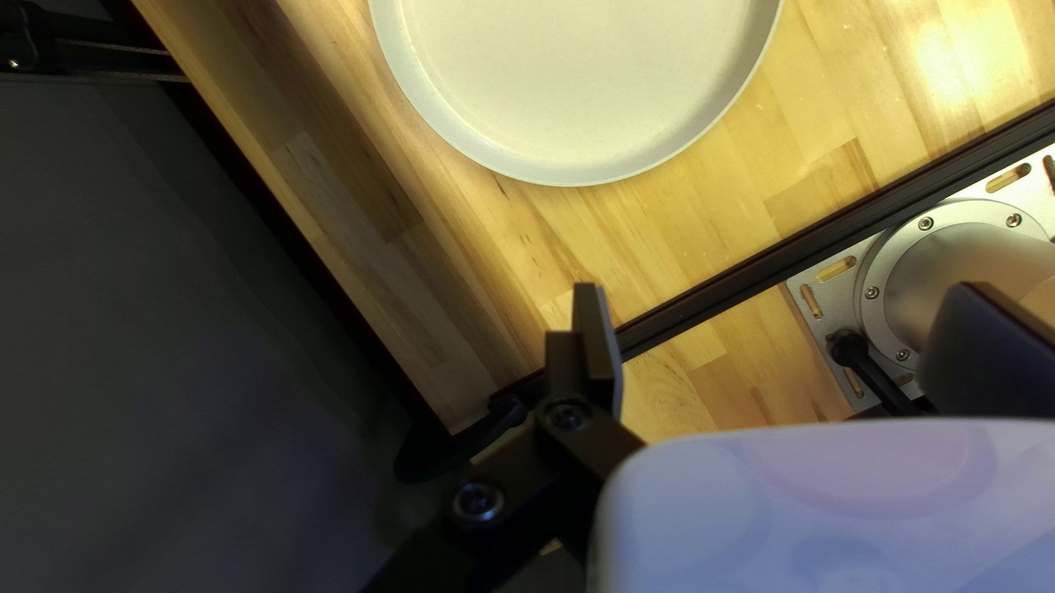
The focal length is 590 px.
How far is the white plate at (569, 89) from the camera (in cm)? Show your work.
Physical span ~ 21.3 cm
Edge pixels: (404, 93), (739, 93)
Apparent span = 739 - 404 = 335 px
Distance = focal length * physical span / apparent span = 590 * 21.3 / 335 = 37.5 cm
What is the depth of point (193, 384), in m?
0.397
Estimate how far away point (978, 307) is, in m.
0.131
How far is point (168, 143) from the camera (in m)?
0.489
